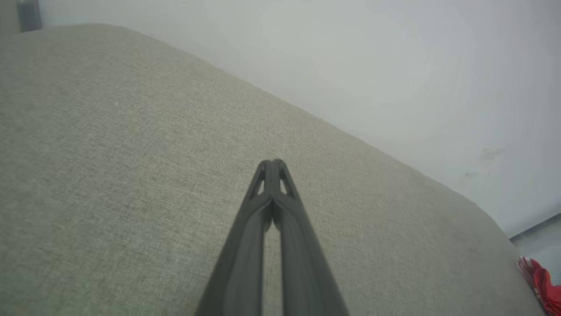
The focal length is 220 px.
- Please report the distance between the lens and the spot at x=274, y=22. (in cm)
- It's roughly 54.2 centimetres from the lens.
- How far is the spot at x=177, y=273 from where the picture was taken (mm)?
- The camera is 154 millimetres from the spot at x=177, y=273.
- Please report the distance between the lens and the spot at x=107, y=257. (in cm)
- About 14.1 centimetres from the camera.
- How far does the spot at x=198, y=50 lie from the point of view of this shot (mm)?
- Around 599 millimetres.
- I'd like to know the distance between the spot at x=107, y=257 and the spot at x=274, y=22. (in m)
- roughly 0.572 metres
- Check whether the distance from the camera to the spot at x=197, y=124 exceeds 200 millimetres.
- Yes.
